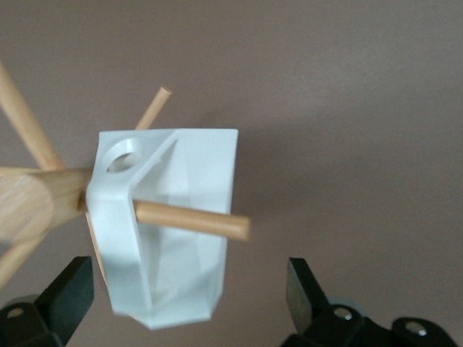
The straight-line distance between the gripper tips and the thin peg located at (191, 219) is 4.7 centimeters.
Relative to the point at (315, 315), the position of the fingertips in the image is higher.
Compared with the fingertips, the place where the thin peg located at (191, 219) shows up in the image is higher.
